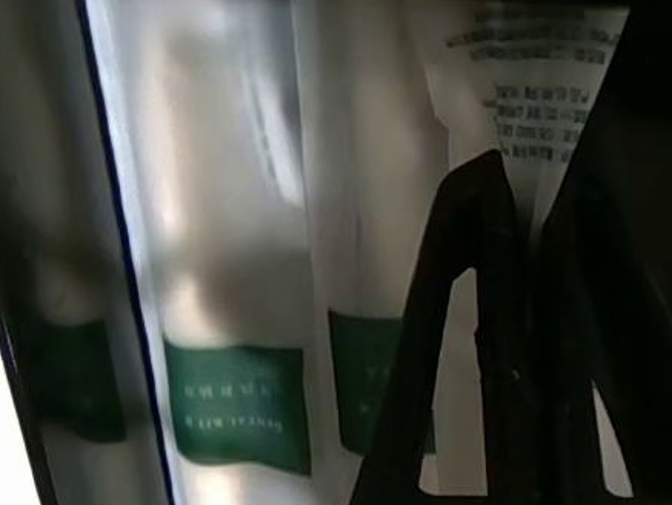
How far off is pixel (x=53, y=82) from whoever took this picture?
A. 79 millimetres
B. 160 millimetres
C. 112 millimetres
B
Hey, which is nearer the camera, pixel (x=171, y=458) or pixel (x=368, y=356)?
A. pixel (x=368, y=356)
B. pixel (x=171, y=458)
A
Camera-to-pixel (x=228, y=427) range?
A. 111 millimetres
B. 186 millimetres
B
